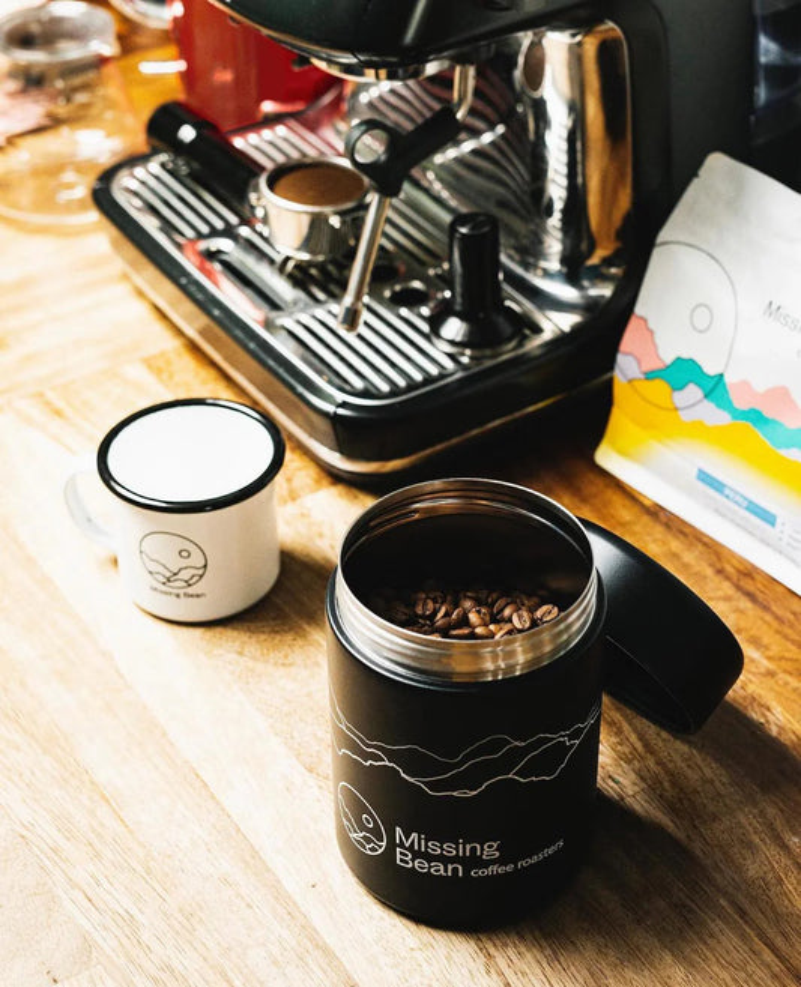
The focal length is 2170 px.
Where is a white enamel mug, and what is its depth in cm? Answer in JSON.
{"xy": [188, 507], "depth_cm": 99.9}
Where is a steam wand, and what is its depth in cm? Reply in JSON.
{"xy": [391, 176], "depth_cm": 106.7}
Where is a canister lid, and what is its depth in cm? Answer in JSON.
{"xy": [660, 639], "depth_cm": 93.4}
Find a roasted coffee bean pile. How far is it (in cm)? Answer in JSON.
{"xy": [463, 612], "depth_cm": 91.2}
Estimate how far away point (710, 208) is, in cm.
108.6
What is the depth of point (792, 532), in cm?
105.9
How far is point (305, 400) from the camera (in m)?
1.106
